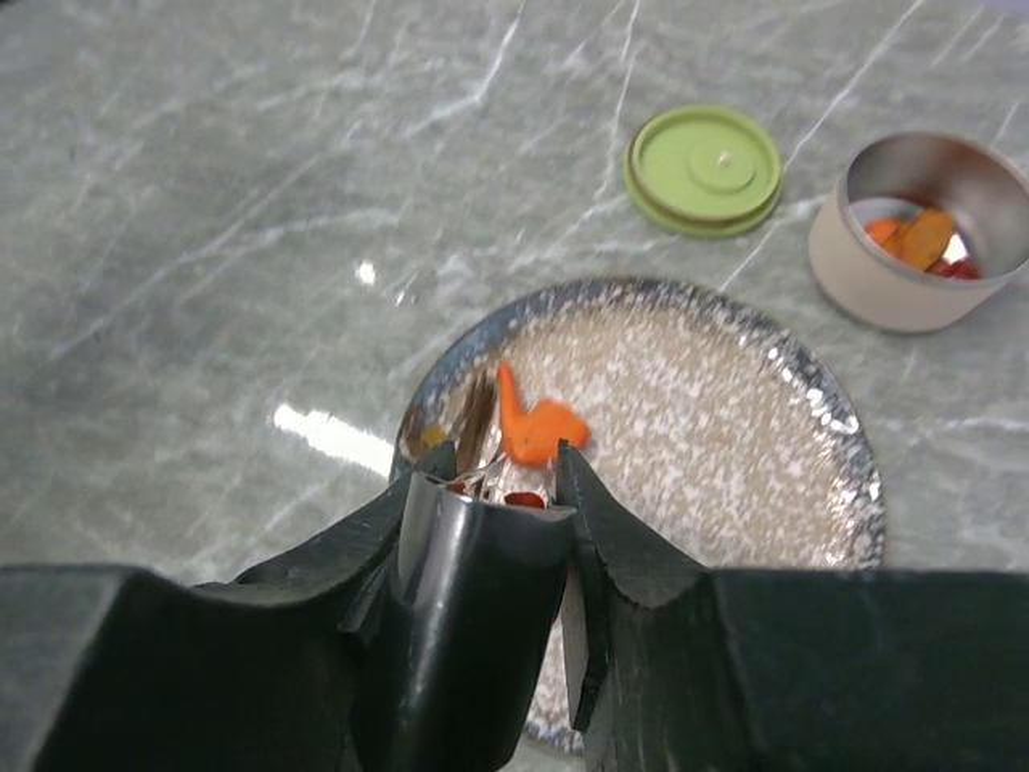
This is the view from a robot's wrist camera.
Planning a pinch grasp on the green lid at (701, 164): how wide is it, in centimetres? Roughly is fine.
11 cm.
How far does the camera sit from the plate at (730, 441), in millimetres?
373 mm.
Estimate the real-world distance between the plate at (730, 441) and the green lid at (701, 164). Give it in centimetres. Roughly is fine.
21 cm.
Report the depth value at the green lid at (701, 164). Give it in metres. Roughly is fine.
0.45 m.
